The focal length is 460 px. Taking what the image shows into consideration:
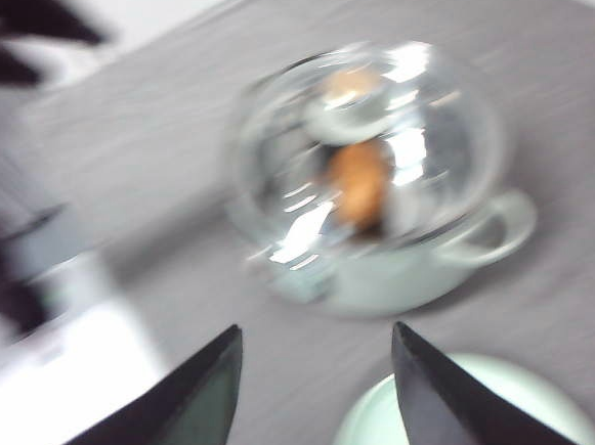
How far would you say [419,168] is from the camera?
491 millimetres

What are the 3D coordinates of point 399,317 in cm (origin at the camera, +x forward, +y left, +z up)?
(44.8, -10.0, -9.3)

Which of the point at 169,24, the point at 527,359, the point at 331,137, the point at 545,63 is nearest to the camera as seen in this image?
the point at 331,137

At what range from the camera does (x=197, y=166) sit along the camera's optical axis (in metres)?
0.62

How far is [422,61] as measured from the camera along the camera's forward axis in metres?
0.44

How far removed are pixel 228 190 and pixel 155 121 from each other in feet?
0.62

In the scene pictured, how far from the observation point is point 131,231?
1.881 feet

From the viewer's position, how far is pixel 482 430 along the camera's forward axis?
74 millimetres

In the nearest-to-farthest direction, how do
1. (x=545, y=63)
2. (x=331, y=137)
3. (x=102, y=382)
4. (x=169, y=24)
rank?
(x=331, y=137) < (x=102, y=382) < (x=545, y=63) < (x=169, y=24)

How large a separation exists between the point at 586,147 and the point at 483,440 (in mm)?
548

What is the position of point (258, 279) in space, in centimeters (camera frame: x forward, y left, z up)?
(50.2, 4.2, -6.2)

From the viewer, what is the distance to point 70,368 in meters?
0.48

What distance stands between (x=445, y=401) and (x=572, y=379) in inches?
15.09

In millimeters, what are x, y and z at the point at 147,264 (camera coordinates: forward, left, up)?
(542, 172, -49)

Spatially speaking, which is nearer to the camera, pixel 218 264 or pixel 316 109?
pixel 316 109

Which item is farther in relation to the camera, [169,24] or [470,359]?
[169,24]

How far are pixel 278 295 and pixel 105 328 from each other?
0.19 m

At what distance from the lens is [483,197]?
350 millimetres

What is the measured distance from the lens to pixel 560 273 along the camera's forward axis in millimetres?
441

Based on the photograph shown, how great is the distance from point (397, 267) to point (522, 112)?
332 millimetres

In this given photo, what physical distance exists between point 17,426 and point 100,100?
1.551 ft

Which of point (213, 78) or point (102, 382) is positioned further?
point (213, 78)

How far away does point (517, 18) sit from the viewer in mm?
662
